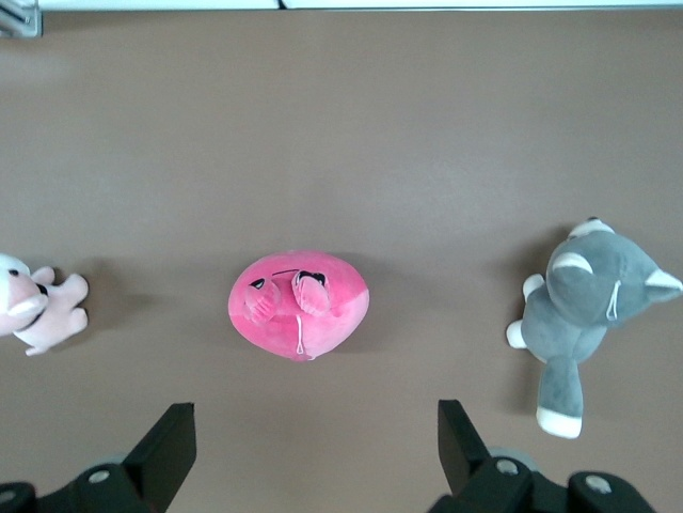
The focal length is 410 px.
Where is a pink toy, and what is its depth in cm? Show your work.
Position in the image: (297, 304)
Edge pixels: (276, 354), (319, 252)
Size in pixels = √((319 - 276)² + (354 - 252)²) = 111 px
True size ≈ 14.4 cm
Distance from the camera = focal length × true size / size in pixels = 410 × 14.4 / 111 = 53.2 cm
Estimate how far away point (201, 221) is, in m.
0.651
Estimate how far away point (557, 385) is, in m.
0.525
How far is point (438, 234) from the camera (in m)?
0.622
